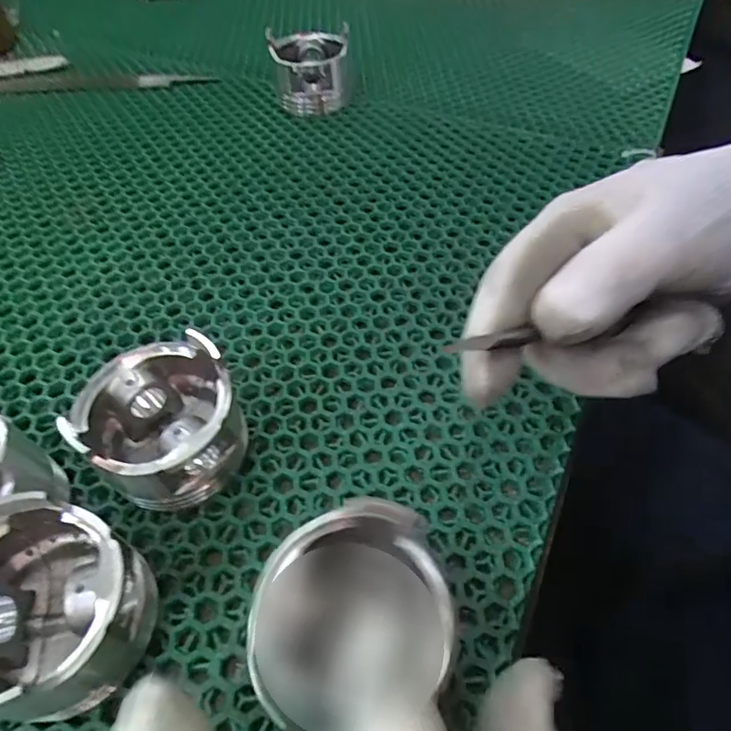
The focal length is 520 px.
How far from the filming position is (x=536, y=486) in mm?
237

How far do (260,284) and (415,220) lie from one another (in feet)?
0.366

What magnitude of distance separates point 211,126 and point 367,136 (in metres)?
0.130

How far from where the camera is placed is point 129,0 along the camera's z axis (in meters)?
0.588

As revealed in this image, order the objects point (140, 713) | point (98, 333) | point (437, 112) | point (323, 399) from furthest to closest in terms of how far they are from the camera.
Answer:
1. point (437, 112)
2. point (98, 333)
3. point (323, 399)
4. point (140, 713)

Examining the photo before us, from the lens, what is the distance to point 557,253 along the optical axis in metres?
0.181

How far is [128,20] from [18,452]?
0.530 meters

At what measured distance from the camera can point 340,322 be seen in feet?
0.973

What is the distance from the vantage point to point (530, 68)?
1.574ft

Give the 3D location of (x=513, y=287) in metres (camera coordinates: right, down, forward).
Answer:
(0.050, -0.026, 0.176)

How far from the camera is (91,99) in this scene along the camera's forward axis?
0.448 m

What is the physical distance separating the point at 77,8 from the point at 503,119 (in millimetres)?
481

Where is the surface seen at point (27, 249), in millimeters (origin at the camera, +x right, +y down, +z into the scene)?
(-220, -76, 340)

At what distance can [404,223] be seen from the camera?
34.4 centimetres

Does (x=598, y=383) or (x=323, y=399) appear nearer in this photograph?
(x=598, y=383)

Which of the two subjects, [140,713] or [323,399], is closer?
[140,713]

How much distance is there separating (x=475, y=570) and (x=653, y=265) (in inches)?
5.30

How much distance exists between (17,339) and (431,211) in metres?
0.262

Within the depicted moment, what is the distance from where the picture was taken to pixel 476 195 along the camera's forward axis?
0.362 metres

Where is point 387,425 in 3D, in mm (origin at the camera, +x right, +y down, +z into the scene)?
(11, 29, 256)

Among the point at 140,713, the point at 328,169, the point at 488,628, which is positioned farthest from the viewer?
the point at 328,169

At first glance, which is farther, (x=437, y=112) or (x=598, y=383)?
(x=437, y=112)

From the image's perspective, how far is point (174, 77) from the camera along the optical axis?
0.465 meters
